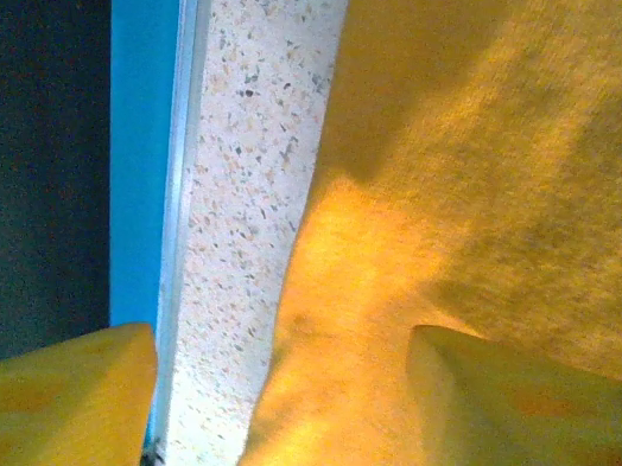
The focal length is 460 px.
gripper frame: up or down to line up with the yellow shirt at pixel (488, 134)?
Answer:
up
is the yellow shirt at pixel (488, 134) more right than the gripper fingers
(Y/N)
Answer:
Y
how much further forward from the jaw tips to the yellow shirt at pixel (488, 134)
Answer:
0.019 metres
